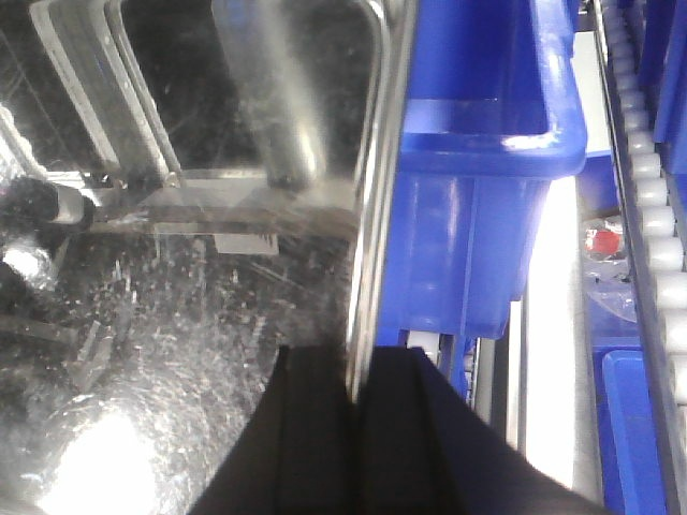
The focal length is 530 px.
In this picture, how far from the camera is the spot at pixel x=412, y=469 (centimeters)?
~7.7cm.

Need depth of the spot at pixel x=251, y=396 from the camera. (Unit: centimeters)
~15.1cm.

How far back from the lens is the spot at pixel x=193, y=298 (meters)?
~0.159m.

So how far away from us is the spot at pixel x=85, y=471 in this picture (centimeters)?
~16.3cm.

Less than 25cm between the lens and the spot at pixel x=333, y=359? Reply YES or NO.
YES.

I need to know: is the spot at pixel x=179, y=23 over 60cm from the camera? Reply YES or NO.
NO.

